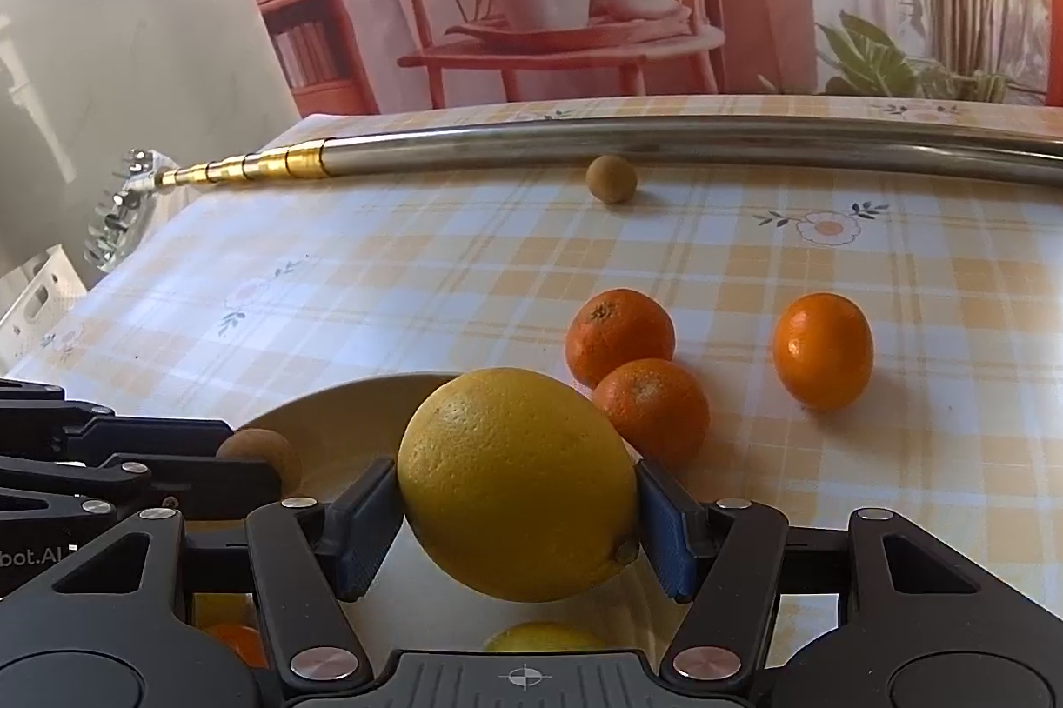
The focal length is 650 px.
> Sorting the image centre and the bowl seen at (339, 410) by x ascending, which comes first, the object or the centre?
the object
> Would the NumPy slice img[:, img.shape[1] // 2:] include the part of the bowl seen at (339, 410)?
no
